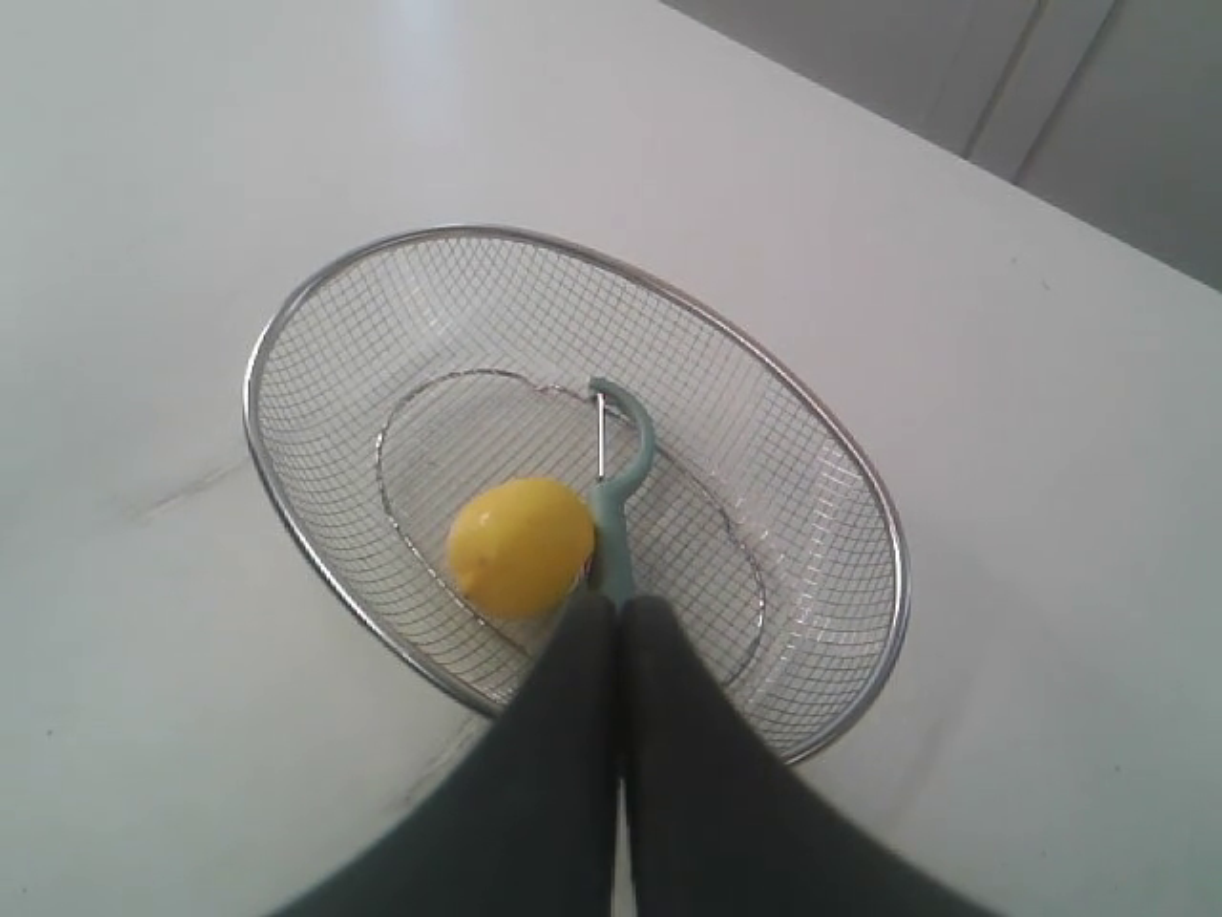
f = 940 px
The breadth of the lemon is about 6.2 cm.
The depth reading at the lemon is 38.9 cm.
